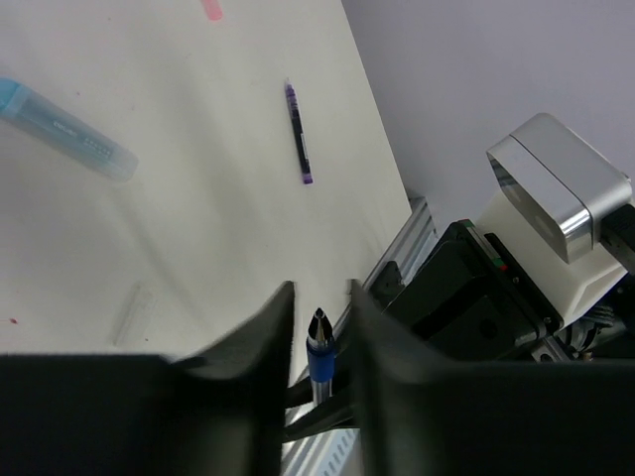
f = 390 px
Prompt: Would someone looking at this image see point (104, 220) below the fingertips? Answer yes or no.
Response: No.

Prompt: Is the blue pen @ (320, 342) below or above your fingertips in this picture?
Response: The blue pen @ (320, 342) appears below the fingertips in the picture.

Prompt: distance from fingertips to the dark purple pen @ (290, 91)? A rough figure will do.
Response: About 0.35 meters from the dark purple pen @ (290, 91).

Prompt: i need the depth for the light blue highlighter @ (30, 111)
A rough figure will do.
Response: That's 0.23 meters.

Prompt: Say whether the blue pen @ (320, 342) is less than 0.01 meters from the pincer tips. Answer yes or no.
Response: no

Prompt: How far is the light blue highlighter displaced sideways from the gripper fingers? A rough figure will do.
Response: 0.17 meters left, roughly.

